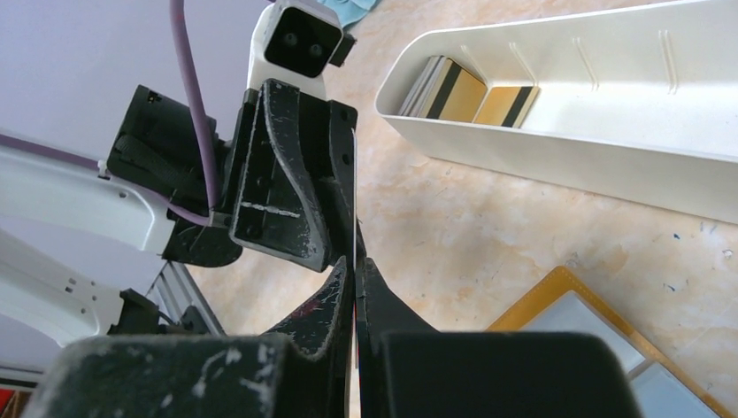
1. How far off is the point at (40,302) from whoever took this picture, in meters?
0.378 meters
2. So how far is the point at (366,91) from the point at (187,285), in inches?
17.9 inches
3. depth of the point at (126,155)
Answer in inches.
10.1 inches
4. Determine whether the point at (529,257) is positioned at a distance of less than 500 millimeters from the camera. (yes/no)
yes
